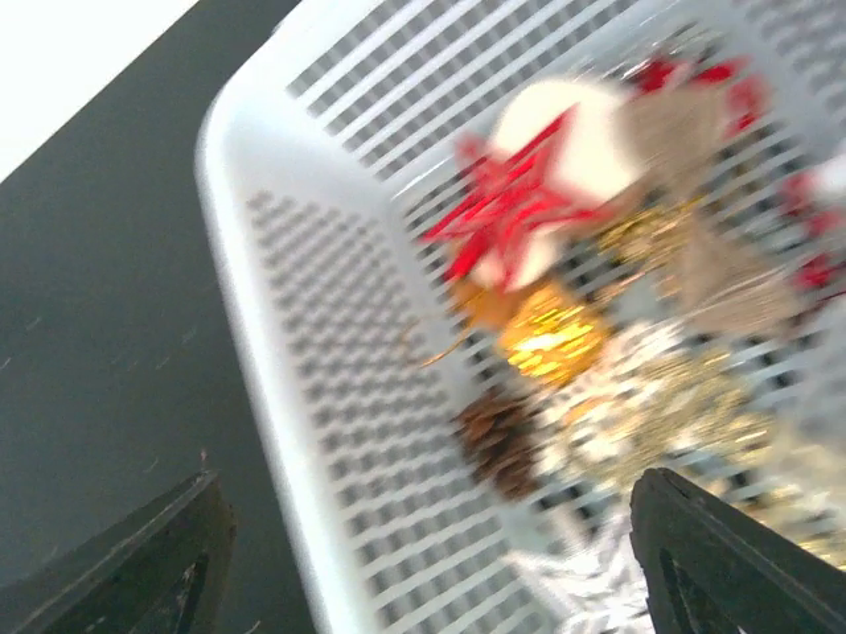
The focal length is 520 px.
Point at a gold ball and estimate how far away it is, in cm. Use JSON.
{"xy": [547, 336], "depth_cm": 21.0}
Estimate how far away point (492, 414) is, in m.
0.233
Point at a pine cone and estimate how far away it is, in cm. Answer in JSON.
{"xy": [496, 441], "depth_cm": 23.1}
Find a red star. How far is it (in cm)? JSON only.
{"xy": [509, 218], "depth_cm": 24.1}
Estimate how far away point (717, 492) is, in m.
0.202
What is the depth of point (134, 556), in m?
0.064
